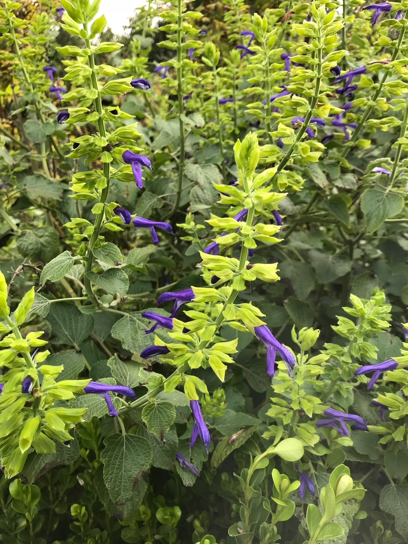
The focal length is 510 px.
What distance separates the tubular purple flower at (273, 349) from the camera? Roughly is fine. about 34 cm
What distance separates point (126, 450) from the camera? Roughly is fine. about 38 cm
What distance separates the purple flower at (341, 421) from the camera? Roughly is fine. about 40 cm
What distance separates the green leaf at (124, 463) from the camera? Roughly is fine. about 37 cm
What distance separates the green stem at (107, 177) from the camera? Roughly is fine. about 35 cm
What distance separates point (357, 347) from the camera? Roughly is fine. about 39 cm
